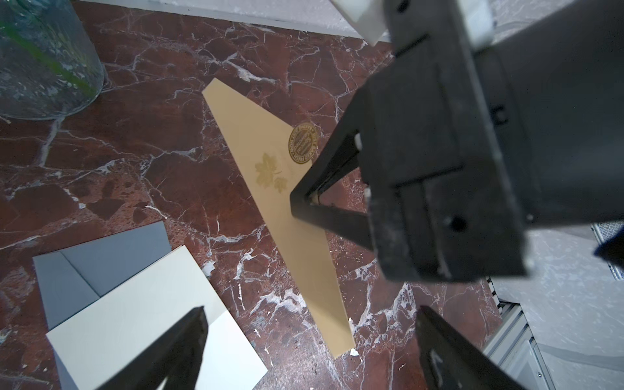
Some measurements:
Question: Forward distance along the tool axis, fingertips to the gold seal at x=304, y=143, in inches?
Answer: About 3.3 in.

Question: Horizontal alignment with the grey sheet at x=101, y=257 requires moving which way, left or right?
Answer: My answer: left.

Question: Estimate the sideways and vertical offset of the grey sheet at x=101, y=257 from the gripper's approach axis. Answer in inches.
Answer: It's 9.0 in to the left and 3.0 in down.

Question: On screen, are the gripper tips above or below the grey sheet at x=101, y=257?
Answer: The gripper tips appear below the grey sheet at x=101, y=257 in the image.

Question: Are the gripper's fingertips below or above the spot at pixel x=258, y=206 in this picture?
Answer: In the picture, the gripper's fingertips are below the spot at pixel x=258, y=206.

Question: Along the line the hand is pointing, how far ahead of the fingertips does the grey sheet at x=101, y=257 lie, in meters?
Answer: 0.121 m more.

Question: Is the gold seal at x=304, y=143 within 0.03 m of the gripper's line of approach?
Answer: No

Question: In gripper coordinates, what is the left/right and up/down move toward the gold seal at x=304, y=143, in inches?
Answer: To line the gripper up with the gold seal at x=304, y=143 in its own frame, it should move 0.2 in to the left and 2.0 in up.

